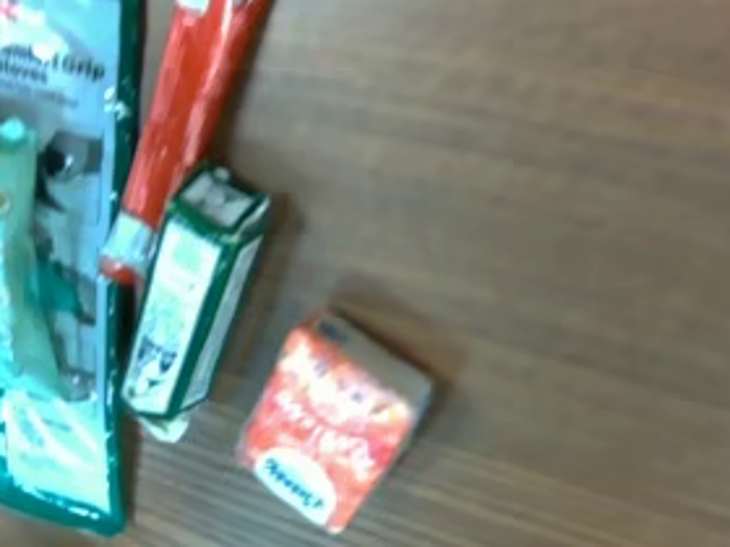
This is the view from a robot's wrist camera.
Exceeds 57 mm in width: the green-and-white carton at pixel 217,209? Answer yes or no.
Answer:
No.
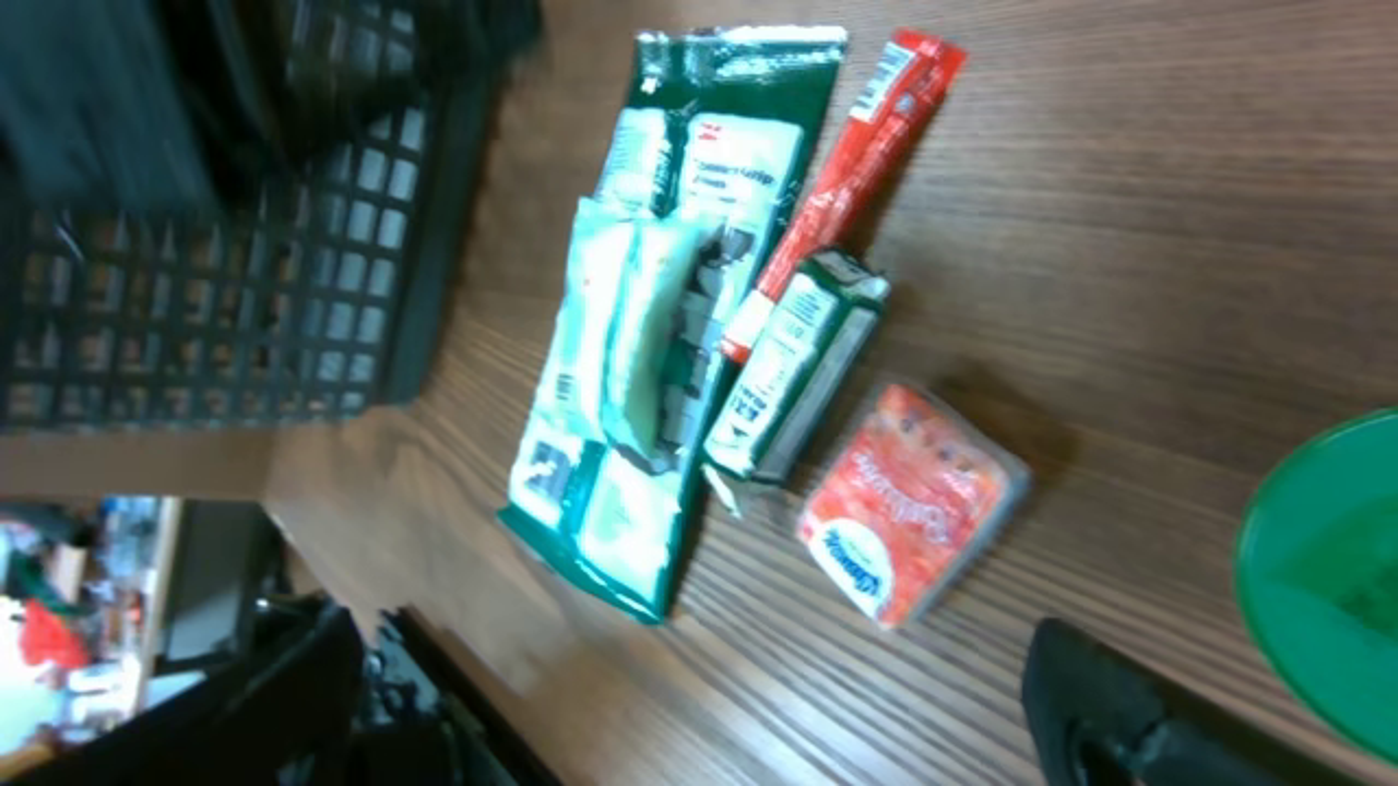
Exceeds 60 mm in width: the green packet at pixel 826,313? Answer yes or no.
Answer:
No.
